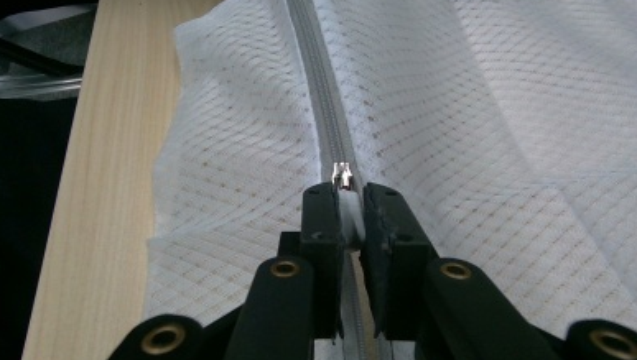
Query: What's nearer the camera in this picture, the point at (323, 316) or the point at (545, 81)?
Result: The point at (323, 316).
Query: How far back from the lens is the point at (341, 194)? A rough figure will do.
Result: ~4 in.
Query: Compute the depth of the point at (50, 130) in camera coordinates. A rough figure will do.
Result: ~9 in.
